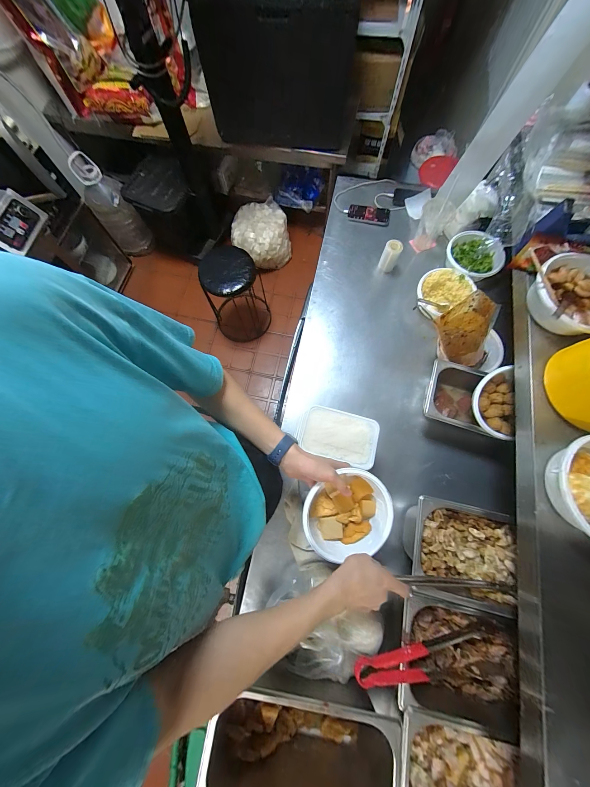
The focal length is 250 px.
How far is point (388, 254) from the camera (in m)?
0.789
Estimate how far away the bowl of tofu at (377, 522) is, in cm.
49.9
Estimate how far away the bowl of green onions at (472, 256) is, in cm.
81.3
